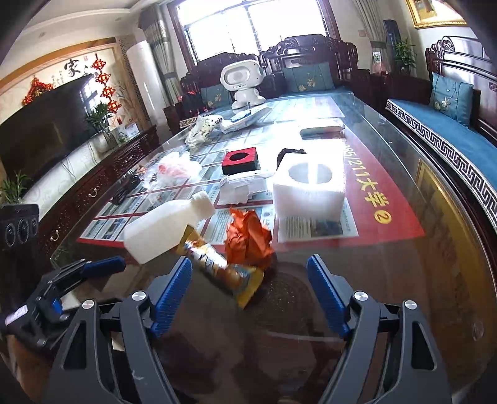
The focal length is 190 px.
### In a photo editor, should I drag the white foam block at (304, 192) right or left to bring it horizontally closer to the white plastic bottle at (154, 233)?
Left.

### Starting at the white plastic bottle at (154, 233) and applying the offset to the white foam block at (304, 192) twice, on which side of the white foam block at (304, 192) do you land, right or left?
Right.

